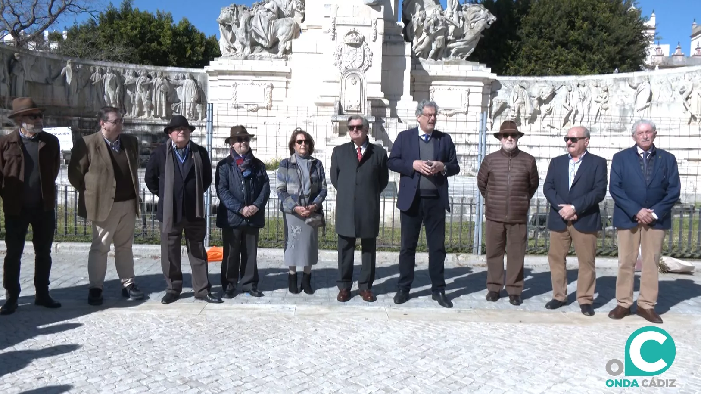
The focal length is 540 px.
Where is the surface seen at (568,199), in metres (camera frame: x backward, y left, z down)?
(-5.56, -2.21, 0.02)

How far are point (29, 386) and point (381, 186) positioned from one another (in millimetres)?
3652

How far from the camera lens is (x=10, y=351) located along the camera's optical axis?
3919 millimetres

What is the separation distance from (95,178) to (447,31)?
1696cm

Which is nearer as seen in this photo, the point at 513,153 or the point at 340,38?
the point at 513,153

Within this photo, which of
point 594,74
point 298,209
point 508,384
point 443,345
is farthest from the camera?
point 594,74

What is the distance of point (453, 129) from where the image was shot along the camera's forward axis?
62.0ft

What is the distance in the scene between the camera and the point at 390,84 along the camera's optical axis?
1919cm

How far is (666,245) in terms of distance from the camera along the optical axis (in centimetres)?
836

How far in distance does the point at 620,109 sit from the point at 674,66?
1871 inches

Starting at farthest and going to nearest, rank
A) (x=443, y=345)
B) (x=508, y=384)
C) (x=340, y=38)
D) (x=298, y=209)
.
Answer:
1. (x=340, y=38)
2. (x=298, y=209)
3. (x=443, y=345)
4. (x=508, y=384)

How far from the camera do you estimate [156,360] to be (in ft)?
12.6

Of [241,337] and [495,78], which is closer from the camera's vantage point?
[241,337]

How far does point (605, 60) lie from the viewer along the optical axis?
2710cm

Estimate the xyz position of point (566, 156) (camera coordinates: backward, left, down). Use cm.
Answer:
(-567, -224, -43)

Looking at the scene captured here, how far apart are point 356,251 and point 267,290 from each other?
2295mm

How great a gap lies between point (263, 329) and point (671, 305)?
439 cm

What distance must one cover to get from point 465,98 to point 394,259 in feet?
43.4

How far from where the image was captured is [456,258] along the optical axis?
7.76 m

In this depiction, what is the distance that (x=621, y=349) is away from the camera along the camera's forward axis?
4.46m

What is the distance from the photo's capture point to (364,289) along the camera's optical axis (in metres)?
5.73

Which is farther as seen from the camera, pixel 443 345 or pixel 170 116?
pixel 170 116

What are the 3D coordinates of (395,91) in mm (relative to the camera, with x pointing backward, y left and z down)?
(-19201, -1607, -3758)
